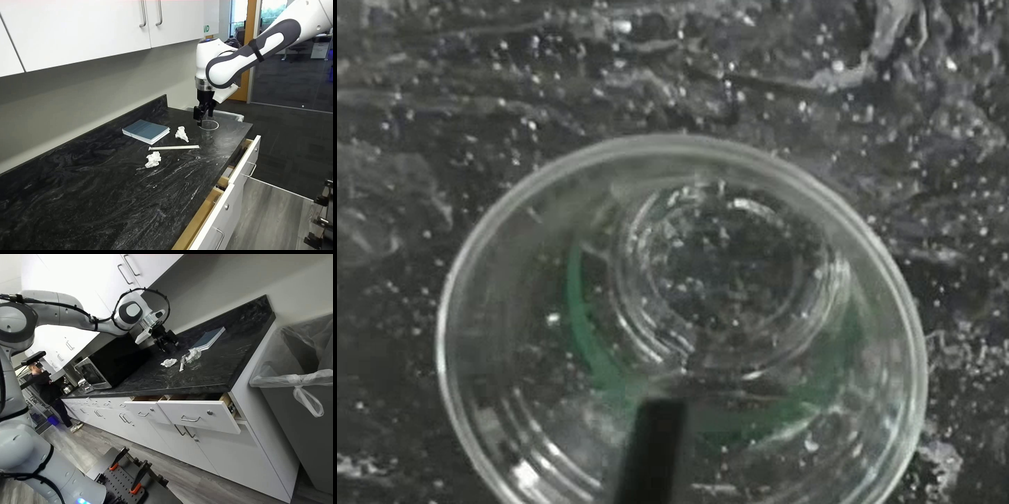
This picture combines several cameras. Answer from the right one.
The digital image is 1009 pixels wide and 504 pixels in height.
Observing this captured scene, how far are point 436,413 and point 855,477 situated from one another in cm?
12.4

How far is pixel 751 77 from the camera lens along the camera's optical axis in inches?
10.55

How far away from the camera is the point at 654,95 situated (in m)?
0.27

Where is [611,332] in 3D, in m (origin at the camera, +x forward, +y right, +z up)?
(0.299, -0.017, -0.023)

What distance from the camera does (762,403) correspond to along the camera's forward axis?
11.78 inches

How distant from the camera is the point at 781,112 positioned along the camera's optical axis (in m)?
0.27

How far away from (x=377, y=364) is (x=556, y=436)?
5.5 cm

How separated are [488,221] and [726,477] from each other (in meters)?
0.10

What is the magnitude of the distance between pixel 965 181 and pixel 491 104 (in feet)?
0.40

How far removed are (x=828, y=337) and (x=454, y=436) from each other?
115 mm

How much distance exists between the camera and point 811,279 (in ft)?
0.93

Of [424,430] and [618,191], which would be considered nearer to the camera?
[618,191]

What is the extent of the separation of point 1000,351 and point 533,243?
0.13 metres

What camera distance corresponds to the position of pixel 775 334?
291 mm

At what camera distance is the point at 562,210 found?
0.942 ft

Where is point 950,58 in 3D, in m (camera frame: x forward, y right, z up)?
(0.258, 0.068, 0.047)

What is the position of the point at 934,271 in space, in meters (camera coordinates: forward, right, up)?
(0.278, 0.070, -0.005)

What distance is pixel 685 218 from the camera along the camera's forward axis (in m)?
0.28

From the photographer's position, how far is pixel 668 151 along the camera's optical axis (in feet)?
0.91

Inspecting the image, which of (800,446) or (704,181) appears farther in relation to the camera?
(800,446)
